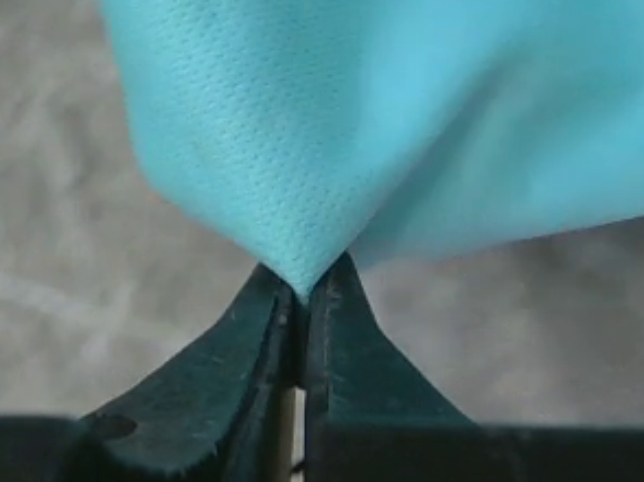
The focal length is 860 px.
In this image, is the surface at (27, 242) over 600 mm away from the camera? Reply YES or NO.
NO

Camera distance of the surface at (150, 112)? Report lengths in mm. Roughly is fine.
139

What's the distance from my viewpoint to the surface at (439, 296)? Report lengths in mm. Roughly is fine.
228

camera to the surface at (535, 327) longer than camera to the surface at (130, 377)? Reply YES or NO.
NO

